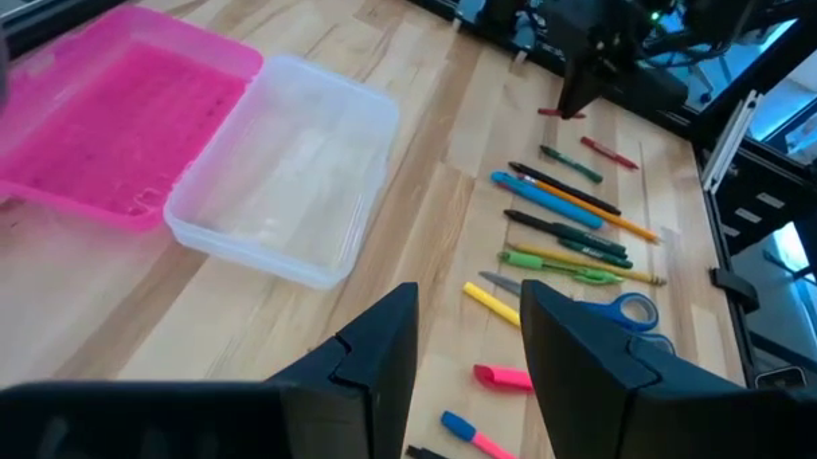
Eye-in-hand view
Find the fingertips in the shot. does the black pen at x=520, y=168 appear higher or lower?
higher

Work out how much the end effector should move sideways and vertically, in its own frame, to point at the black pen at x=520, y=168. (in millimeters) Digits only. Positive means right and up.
[88, -50]

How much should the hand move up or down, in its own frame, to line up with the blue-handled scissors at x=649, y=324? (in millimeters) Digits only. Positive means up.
-174

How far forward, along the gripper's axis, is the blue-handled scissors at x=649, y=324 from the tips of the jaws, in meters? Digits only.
0.262

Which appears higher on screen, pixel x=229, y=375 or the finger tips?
the finger tips

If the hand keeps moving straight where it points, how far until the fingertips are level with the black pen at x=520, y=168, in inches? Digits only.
15.3

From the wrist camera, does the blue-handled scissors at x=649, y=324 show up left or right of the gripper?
right

